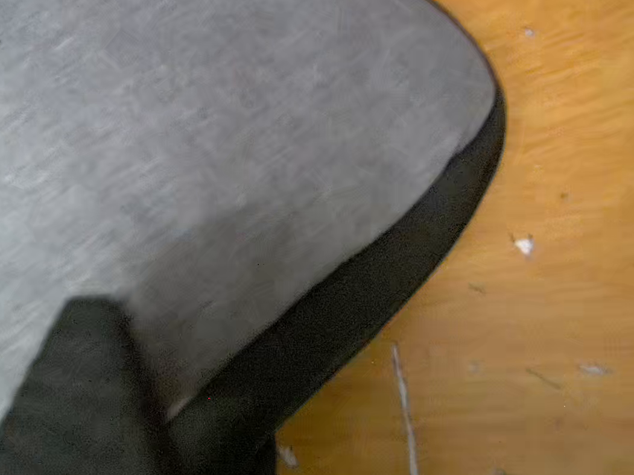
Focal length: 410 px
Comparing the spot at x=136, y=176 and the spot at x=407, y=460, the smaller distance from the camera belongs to the spot at x=136, y=176.
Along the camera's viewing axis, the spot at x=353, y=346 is 11 cm out.
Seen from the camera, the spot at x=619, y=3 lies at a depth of 14 cm.
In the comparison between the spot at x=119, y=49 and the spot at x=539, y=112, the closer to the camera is the spot at x=119, y=49.
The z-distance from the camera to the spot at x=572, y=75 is 14 cm.
